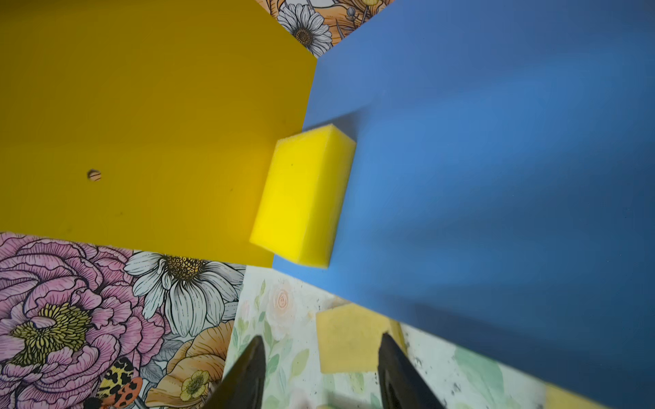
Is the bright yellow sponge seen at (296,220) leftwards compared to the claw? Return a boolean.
true
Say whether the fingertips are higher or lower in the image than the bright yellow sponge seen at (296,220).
lower
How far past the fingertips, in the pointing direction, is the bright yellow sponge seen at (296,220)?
7.0 cm
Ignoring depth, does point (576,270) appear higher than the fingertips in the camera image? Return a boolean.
true
